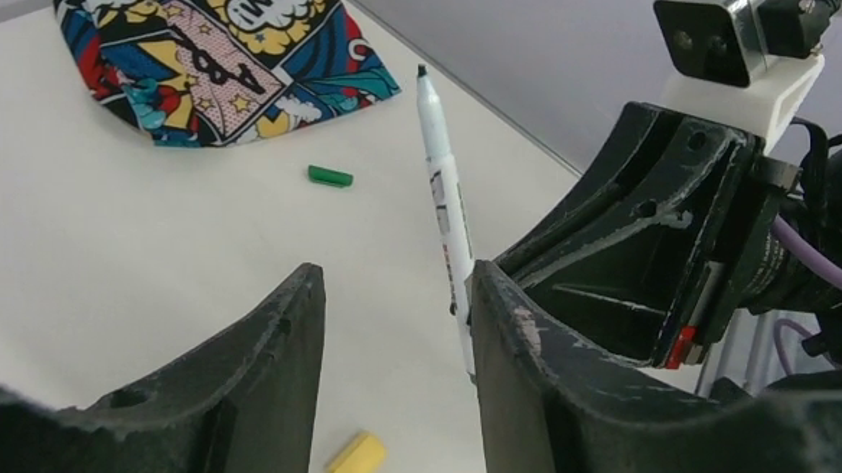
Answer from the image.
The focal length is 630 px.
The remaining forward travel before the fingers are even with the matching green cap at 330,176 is 30 cm.
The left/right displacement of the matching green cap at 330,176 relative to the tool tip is 6 cm left.
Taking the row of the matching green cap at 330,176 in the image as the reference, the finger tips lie below it.
